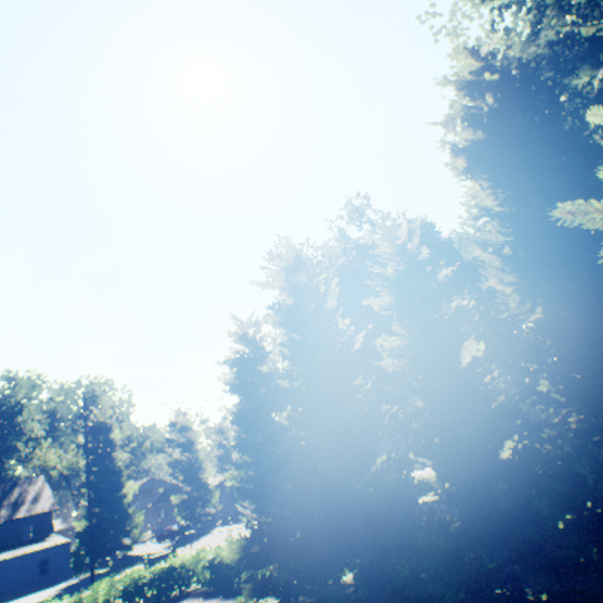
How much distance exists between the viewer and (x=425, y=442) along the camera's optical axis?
1460 centimetres

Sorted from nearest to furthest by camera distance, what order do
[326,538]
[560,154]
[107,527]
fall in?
[560,154]
[326,538]
[107,527]

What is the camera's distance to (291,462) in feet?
68.6

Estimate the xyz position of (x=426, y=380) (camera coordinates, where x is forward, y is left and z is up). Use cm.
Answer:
(1637, -426, -257)

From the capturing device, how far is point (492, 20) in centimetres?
1980

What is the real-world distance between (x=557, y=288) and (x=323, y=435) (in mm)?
9417

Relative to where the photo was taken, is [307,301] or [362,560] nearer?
[362,560]

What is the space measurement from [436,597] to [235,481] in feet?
29.4

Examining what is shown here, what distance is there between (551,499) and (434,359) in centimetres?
495

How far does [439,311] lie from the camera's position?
664 inches

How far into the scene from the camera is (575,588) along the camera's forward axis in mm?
14272

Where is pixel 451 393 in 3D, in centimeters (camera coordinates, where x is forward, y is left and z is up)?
(1603, -500, -295)

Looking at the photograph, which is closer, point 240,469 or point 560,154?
point 560,154

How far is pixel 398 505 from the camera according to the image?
17413mm

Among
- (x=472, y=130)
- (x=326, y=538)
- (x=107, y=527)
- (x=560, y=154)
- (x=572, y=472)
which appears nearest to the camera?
(x=572, y=472)

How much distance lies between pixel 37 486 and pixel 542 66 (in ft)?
222

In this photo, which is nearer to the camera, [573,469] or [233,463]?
[573,469]

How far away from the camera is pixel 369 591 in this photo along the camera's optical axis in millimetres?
16482

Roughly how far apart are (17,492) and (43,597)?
20.1 metres

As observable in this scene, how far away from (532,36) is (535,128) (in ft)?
21.7

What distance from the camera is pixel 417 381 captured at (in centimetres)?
1532

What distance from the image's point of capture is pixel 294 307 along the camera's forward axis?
19331 millimetres

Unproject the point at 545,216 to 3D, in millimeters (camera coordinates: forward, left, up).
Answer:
(12136, -6409, 2265)
